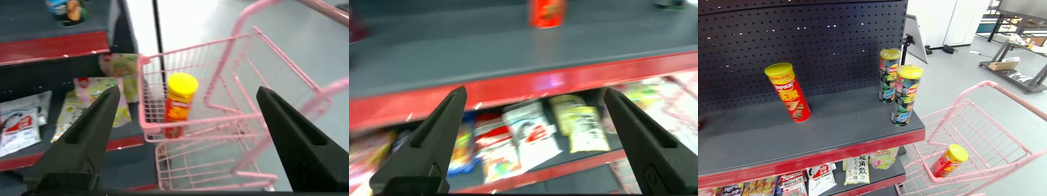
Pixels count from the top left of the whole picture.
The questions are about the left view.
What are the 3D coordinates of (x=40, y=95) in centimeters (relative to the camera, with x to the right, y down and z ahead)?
(-57.9, -1.3, 77.8)

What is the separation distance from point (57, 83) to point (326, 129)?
173.0cm

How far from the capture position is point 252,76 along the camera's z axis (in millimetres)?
1627

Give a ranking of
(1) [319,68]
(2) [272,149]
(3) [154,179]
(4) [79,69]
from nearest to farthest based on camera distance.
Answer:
(4) [79,69]
(3) [154,179]
(2) [272,149]
(1) [319,68]

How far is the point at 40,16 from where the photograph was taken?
43.1 centimetres

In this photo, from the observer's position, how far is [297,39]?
2.066 meters

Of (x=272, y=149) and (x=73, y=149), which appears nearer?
(x=73, y=149)

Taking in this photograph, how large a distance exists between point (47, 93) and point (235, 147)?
3.594 ft

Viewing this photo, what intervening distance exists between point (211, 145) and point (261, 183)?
13.61 inches

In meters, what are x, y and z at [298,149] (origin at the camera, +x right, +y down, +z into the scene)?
(0.057, 0.024, 0.082)

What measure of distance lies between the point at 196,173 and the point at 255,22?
212.7 cm

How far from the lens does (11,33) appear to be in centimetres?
36.8

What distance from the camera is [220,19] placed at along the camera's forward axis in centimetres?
231.3

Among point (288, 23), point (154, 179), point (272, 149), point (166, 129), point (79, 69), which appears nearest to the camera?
point (166, 129)

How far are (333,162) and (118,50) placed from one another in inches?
29.69

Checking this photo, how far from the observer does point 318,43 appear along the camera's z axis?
2.010m

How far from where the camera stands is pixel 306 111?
1.377 ft

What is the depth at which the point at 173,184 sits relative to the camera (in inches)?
39.36

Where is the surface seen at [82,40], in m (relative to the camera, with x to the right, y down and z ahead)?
(-0.186, -0.117, 0.367)

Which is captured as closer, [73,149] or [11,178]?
[73,149]

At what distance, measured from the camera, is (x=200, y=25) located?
7.352 feet

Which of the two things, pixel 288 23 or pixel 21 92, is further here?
pixel 288 23

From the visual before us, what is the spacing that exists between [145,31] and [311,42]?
188.9 cm
